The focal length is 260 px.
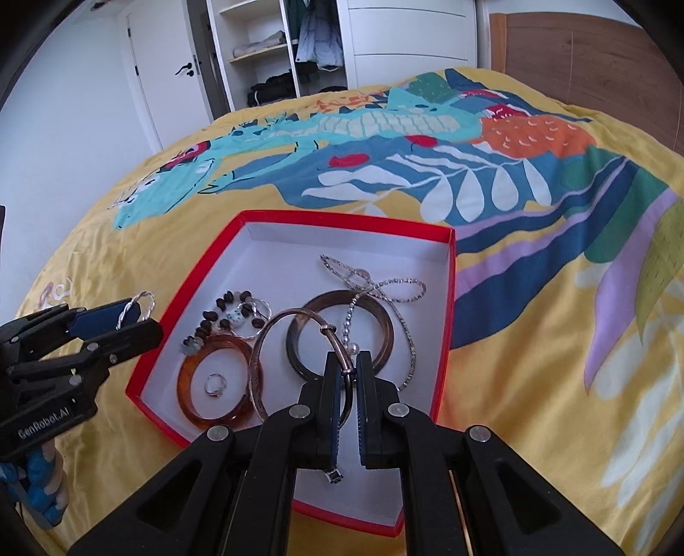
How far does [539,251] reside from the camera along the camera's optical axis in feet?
0.632

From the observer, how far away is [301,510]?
9.5 cm

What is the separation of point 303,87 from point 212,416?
1.663 meters

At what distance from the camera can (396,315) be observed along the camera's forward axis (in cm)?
18.9

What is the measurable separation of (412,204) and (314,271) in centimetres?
13.1

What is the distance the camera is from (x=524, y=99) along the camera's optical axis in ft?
1.357

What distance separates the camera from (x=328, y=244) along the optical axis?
239mm

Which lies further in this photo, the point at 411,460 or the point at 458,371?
the point at 458,371

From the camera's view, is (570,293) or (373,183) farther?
(373,183)

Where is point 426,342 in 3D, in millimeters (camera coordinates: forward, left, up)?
(170, -52, -34)

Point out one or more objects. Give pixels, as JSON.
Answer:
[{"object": "thin large hoop", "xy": [255, 364]}, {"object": "brown bangle", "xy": [299, 342]}]

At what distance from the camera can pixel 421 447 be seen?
0.059 meters

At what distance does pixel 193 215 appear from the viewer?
0.334 meters

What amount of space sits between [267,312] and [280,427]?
0.489ft

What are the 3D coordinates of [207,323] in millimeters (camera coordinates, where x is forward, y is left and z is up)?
(196, 116, -26)

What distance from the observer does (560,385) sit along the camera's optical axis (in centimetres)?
11.6

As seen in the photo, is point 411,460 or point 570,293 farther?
point 570,293

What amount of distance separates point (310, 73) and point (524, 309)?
1.605 metres
